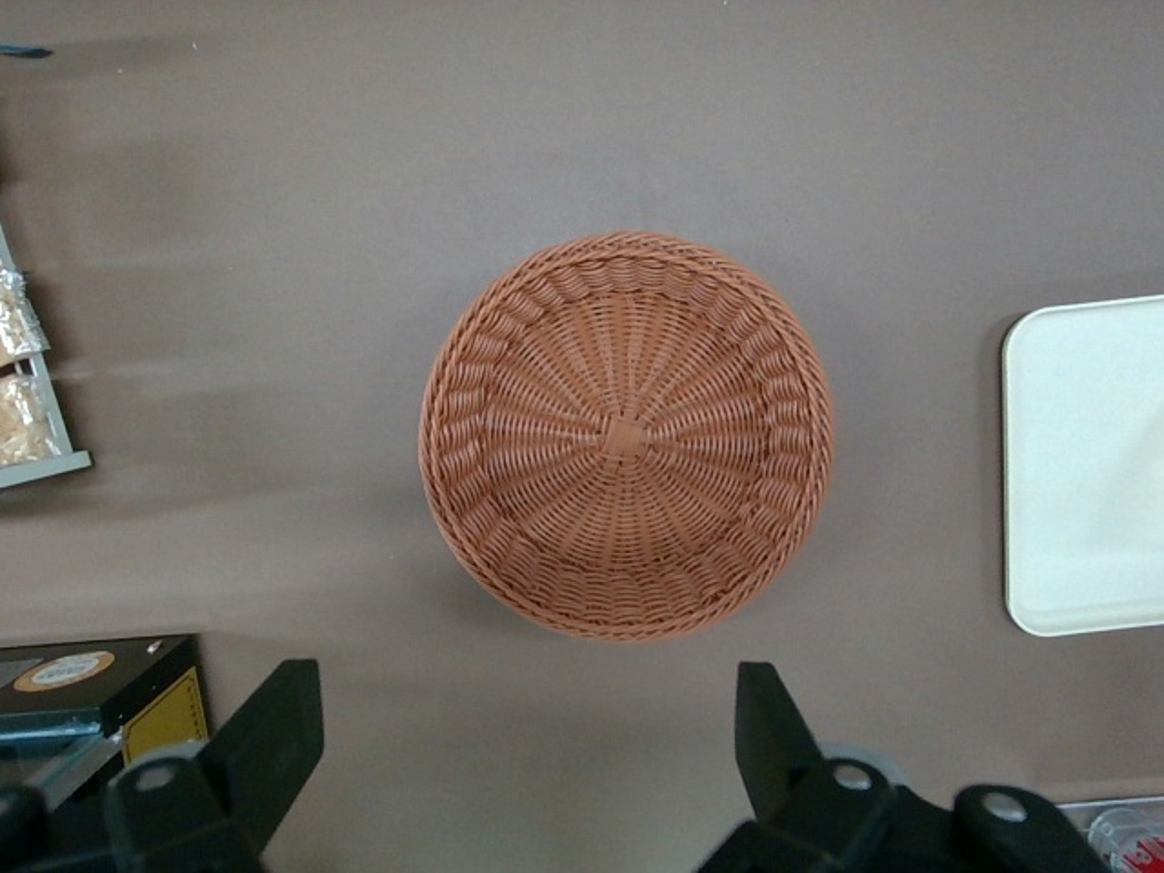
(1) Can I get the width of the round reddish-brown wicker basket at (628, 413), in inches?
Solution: I'd put it at 11.4 in.
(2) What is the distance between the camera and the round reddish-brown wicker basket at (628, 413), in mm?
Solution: Depth: 536 mm.
